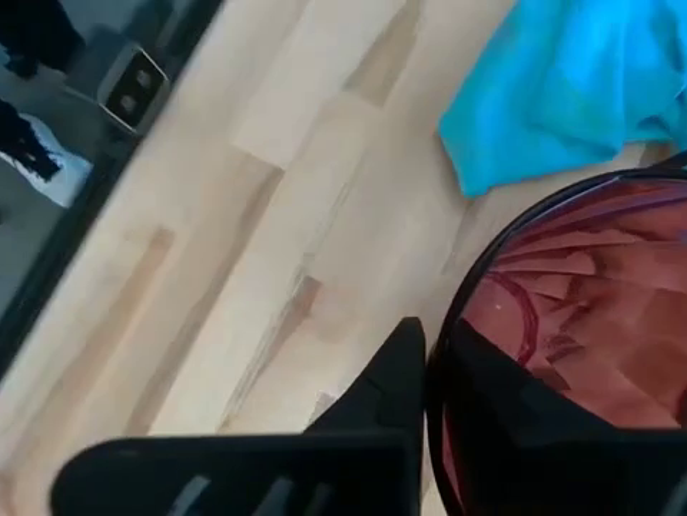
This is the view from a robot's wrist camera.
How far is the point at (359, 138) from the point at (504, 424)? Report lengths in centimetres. That's roughly 28.7cm.
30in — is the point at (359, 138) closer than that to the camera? Yes
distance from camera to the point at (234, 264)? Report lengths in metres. Estimated at 0.318m.
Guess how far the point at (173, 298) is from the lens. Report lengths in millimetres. Roughly 317mm.
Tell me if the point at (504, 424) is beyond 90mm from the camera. No
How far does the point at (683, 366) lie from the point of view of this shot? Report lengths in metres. Looks like 0.129m.
